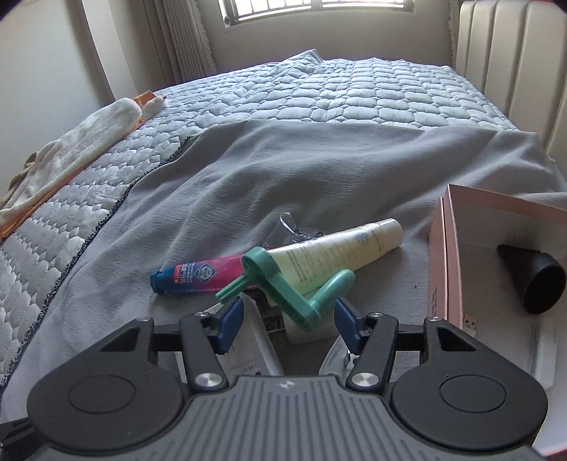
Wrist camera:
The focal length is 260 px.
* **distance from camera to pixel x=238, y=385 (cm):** 5.5
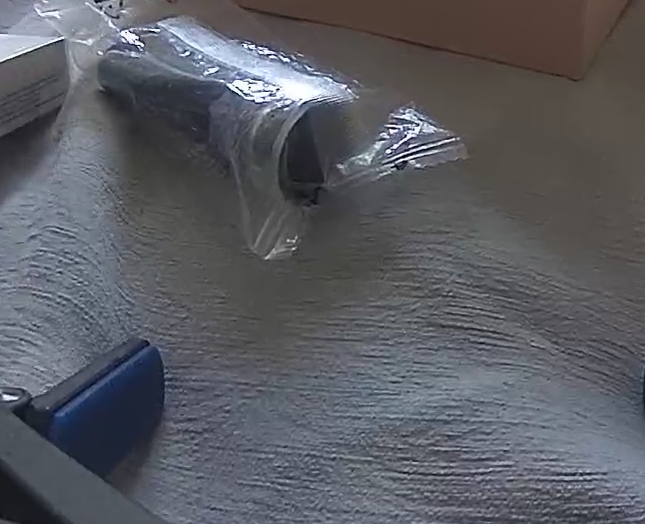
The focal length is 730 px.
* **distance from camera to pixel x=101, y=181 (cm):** 19.4
